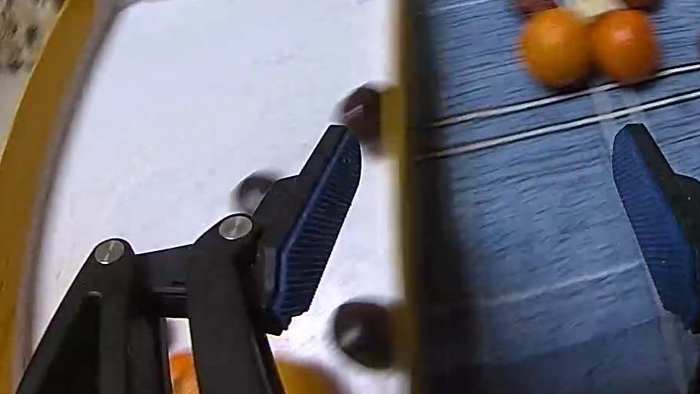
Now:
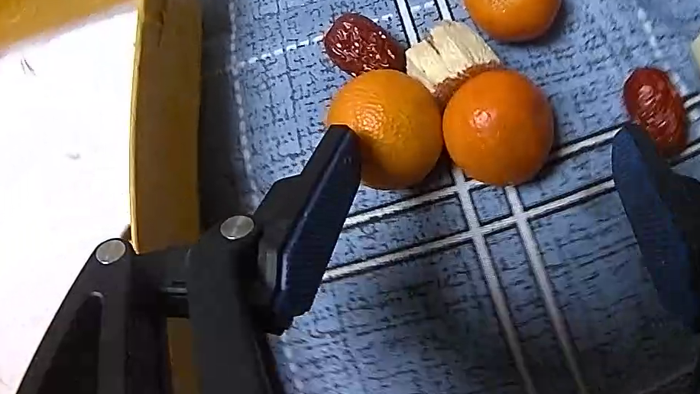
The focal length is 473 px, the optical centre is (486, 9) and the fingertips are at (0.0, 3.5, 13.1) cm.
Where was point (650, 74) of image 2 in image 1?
out of view
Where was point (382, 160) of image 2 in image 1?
[558, 51]
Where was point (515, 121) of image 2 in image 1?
[639, 34]
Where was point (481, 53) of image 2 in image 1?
[616, 3]
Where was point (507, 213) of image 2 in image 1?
[622, 107]
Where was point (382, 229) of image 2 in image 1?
[540, 112]
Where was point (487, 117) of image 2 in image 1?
[623, 33]
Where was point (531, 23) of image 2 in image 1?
out of view
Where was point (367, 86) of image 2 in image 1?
[549, 10]
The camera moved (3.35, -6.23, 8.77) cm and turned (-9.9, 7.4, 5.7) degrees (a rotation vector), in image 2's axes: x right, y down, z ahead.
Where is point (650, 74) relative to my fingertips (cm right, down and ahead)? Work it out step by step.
Match in image 1: out of view, so can't triangulate
Depth by eye ~ 14.9 cm
Right of the camera ~ 5.5 cm
Down from the camera ~ 2.1 cm
Offset = (right, down, depth) - fingertips = (5.5, 2.1, 14.9) - (0.0, 3.5, 13.1) = (5.5, -1.4, 1.8) cm
Would closing now pinch that exact spot? no
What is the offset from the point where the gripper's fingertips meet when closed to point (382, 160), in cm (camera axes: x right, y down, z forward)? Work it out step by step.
Match in image 1: (558, 51)
Lens distortion: small
With the camera's turn undone = (558, 51) rotated by (9.9, -7.4, -5.7) degrees = (496, -35)
Disparity in y = -35 - 160 = -195 px
Pixels from centre = -35 - 9 = -44 px
Depth = (focal length * move down - pixels from centre * move ahead) / disparity = (473 * (-6.23) - (-44) * 8.77) / (-195) = (-2946.79 - (-385.88)) / (-195) = -2560.91 / (-195) = 13.1 cm
Right of the camera ~ -3.0 cm
Down from the camera ~ 4.4 cm
Offset = (right, down, depth) - fingertips = (-3.0, 4.4, 13.1) - (0.0, 3.5, 13.1) = (-3.0, 0.9, 0.0) cm
Would closing now pinch that exact spot? maybe
